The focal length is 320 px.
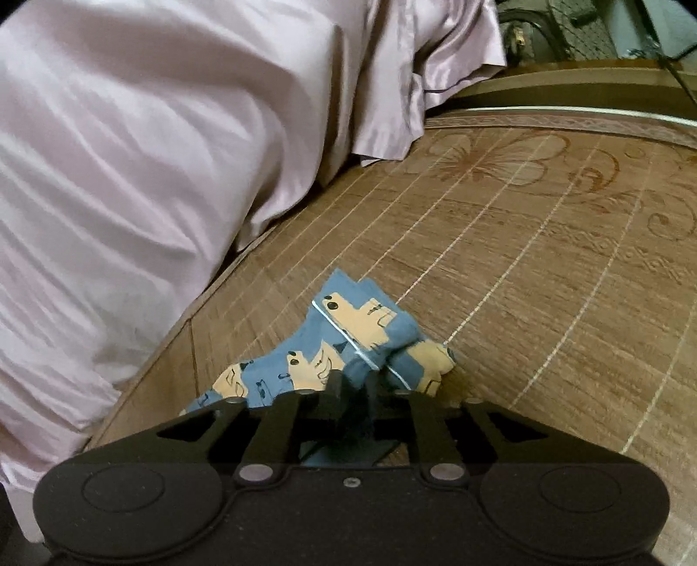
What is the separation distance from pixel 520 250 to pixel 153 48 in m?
0.502

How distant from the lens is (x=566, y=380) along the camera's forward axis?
0.447 feet

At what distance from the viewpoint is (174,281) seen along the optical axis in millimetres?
523

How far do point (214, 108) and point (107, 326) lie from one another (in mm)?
405

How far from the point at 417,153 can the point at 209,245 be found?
34.6 centimetres

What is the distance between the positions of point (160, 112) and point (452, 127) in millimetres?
429

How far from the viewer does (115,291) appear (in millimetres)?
461

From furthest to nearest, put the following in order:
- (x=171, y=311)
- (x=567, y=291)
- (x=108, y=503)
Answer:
(x=171, y=311) > (x=567, y=291) > (x=108, y=503)

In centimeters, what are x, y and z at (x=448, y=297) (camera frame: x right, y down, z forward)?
(6.5, -0.1, 22.1)

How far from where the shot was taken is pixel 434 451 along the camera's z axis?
65 mm

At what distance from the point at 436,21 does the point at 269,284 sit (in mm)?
477

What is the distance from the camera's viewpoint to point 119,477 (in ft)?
0.149

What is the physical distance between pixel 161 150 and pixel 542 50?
57.2 cm

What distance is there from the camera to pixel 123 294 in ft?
1.553

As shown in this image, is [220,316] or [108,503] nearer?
[108,503]

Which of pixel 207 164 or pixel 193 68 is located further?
pixel 207 164

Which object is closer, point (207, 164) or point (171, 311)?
point (207, 164)

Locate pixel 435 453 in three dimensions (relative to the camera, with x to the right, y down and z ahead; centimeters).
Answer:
(1.8, 3.3, 6.4)

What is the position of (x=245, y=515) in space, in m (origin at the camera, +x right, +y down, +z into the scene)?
(-0.018, 0.036, 0.044)

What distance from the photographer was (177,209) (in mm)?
458

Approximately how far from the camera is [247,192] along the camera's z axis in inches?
18.16

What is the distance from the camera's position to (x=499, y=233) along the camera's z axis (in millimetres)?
228

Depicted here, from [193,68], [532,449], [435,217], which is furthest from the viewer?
[193,68]
